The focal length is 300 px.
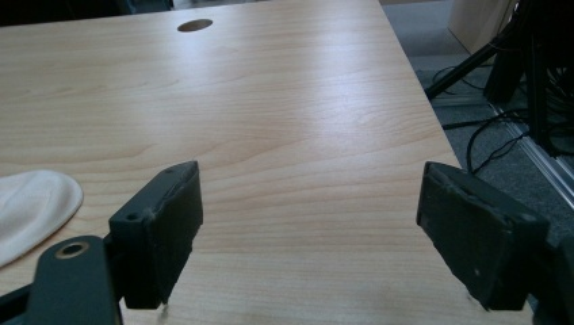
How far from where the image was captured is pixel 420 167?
0.17 m

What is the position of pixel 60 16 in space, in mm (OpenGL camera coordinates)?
(-898, 577, -1160)

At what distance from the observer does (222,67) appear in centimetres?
29.6

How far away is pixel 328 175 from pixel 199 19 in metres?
0.36

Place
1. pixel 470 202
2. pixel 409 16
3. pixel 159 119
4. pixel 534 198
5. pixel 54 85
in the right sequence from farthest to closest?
1. pixel 409 16
2. pixel 534 198
3. pixel 54 85
4. pixel 159 119
5. pixel 470 202

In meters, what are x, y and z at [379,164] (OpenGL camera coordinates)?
(0.055, -0.001, -0.173)

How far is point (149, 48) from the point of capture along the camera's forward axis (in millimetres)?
361

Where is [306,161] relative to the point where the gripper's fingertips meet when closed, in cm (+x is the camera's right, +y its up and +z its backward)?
(0.4, 0.7, -6.9)

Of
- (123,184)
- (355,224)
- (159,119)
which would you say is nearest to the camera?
(355,224)

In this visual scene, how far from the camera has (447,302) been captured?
11.5cm

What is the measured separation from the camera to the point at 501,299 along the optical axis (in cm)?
6.4

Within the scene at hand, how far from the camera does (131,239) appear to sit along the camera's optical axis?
0.210 ft

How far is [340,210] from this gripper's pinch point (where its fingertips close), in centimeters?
4.8

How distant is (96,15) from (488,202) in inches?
63.02

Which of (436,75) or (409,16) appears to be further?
(409,16)

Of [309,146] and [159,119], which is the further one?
[159,119]

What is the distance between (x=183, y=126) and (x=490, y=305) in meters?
0.21

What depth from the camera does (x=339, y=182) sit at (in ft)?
0.55

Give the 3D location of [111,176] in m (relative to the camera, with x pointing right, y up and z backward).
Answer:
(-0.114, -0.010, -0.191)

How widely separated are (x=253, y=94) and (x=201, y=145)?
0.232 ft

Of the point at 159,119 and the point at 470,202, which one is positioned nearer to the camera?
the point at 470,202

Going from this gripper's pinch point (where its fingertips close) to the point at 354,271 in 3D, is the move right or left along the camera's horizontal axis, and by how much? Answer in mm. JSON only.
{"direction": "right", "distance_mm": 21}

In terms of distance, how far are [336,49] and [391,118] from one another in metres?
0.13

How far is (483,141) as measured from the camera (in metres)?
1.11

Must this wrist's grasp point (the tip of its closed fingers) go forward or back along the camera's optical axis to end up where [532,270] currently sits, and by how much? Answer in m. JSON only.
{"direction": "back", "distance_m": 0.051}

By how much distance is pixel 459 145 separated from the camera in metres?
1.10

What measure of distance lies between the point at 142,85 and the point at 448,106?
132.3cm
